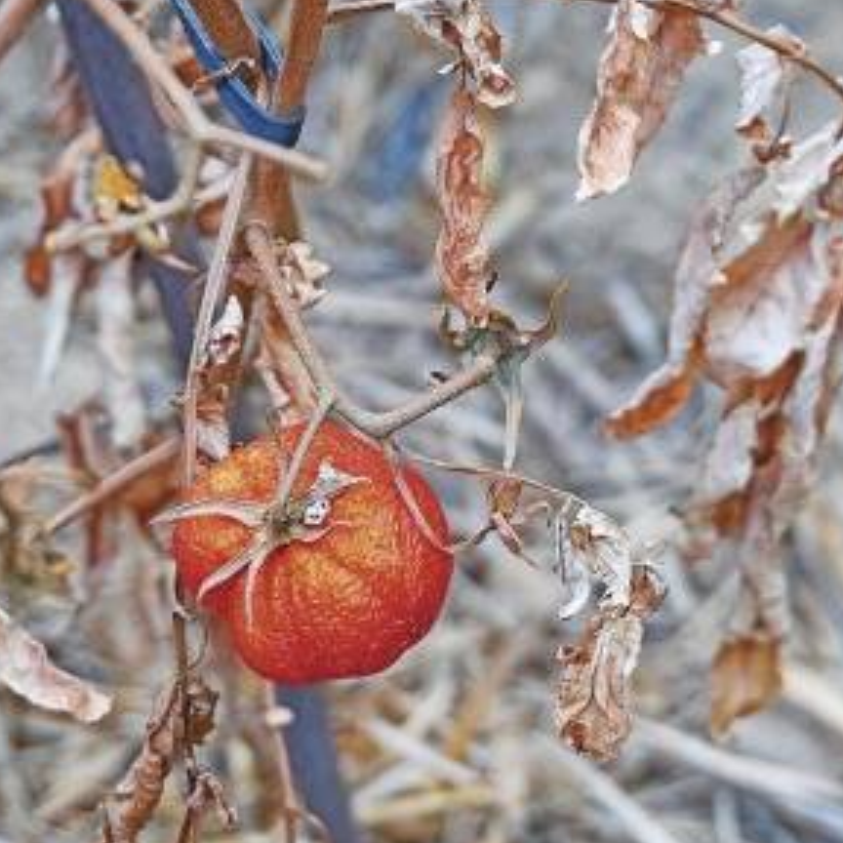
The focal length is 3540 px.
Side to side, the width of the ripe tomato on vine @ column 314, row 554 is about 6 centimetres.
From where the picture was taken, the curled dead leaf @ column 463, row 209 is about 83 centimetres away.
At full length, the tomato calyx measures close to 4 centimetres.
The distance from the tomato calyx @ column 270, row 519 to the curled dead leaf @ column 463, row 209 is 10 centimetres.
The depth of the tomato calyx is 78 centimetres.
